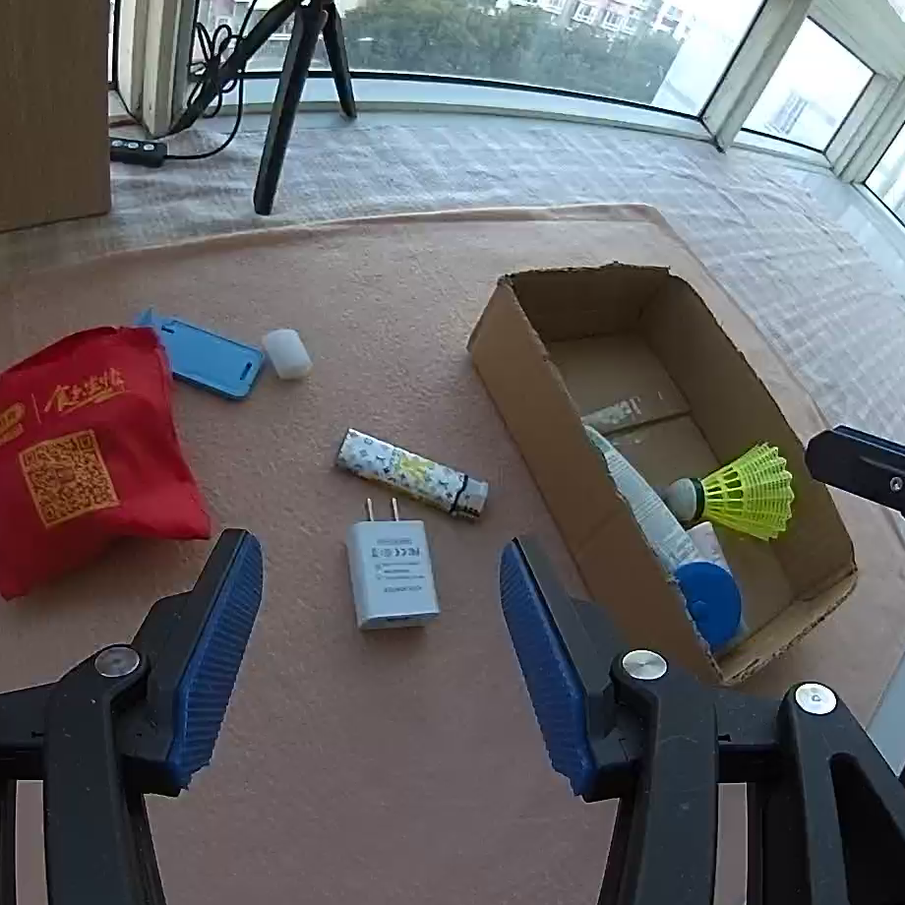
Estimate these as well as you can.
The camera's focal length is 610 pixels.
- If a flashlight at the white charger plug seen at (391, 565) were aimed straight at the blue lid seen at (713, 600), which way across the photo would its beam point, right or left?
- right
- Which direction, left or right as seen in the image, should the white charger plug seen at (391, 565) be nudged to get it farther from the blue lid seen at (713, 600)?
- left
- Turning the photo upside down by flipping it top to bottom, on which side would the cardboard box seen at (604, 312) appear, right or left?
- right
